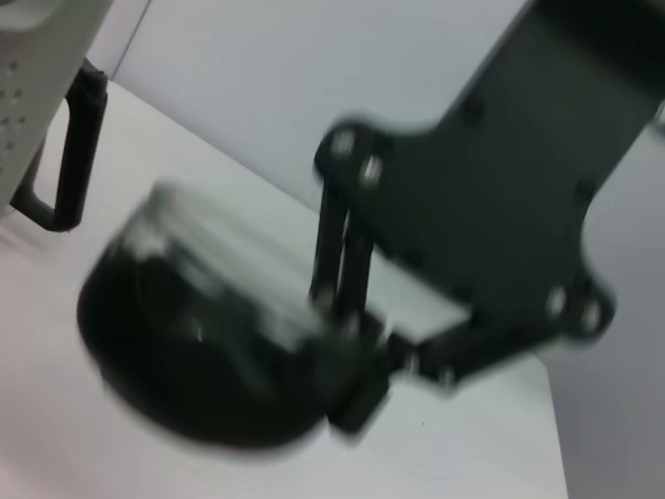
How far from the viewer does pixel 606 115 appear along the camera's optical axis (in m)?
0.210

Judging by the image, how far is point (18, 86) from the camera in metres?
0.255

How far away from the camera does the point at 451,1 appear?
0.831m

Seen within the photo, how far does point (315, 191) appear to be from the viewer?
35.31 inches

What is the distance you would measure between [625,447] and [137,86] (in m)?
0.678

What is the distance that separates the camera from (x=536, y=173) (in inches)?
8.33

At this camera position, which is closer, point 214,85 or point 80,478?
point 80,478

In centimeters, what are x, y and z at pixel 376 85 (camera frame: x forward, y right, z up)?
(86.2, 4.8, 17.7)

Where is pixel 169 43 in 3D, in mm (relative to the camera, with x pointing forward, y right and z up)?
(904, -183, 231)

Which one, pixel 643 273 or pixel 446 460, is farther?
pixel 643 273

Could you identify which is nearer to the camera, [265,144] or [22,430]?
[22,430]

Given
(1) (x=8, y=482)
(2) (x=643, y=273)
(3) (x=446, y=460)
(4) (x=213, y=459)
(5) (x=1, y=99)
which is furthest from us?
(2) (x=643, y=273)

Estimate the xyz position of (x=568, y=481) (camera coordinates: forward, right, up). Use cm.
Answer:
(89.2, 26.5, -26.1)

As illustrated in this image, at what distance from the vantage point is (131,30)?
0.907 m

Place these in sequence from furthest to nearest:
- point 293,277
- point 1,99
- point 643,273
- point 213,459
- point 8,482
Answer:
point 643,273 → point 293,277 → point 213,459 → point 8,482 → point 1,99

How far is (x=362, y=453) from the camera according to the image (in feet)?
1.501

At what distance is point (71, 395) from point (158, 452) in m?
0.047

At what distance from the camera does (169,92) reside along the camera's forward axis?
0.914 m

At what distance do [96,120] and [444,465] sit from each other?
0.971 ft

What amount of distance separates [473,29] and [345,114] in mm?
159

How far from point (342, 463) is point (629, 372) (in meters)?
0.524

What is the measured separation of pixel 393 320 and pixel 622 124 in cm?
50.9

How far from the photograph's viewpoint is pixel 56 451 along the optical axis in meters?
0.321
